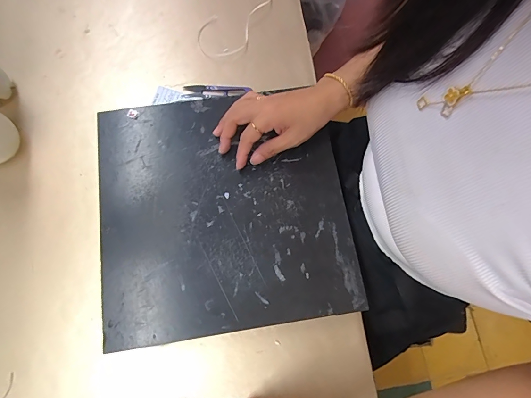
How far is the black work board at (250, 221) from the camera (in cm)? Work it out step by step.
Opposite edges: (100, 226), (350, 226)
Actual span ≈ 31.1 cm
Apparent span = 350 − 100 = 250 px
Focal length ≈ 330 px
Distance from the camera = focal length × actual span ÷ apparent span = 330 × 31.1 ÷ 250 = 41.1 cm
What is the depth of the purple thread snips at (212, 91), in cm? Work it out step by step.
Opposite edges: (182, 87), (251, 90)
Actual span ≈ 10.0 cm
Apparent span = √((251 − 182)² + (90 − 87)²) = 69 px
Distance from the camera = focal length × actual span ÷ apparent span = 330 × 10.0 ÷ 69 = 47.8 cm
